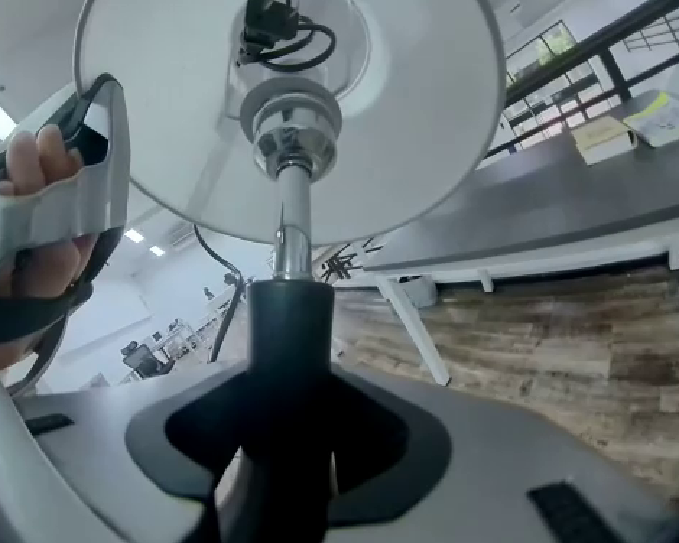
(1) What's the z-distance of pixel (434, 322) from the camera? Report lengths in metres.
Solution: About 1.520 m.
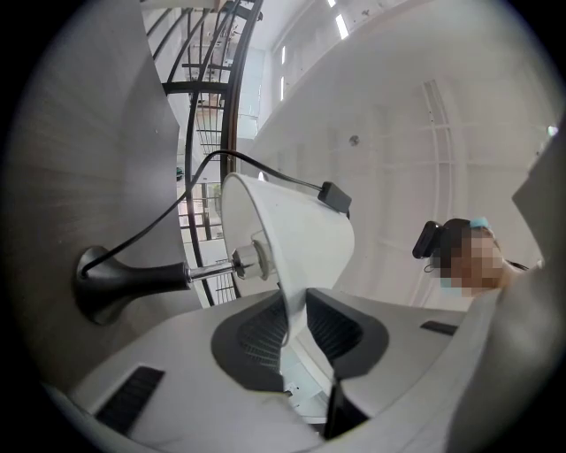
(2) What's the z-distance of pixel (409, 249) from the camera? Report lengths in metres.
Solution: About 1.923 m.
